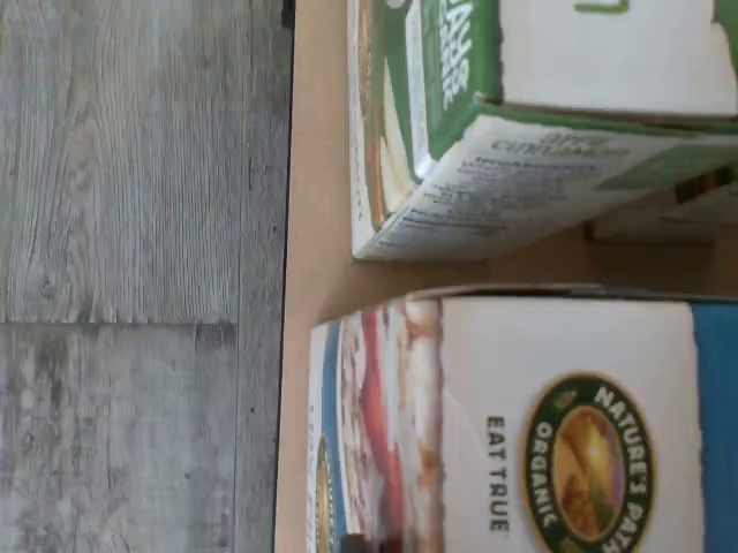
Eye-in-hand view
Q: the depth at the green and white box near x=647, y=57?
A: 0.117 m
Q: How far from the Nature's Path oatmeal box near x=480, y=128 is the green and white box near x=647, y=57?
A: 0.030 m
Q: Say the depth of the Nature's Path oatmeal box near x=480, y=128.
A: 0.120 m
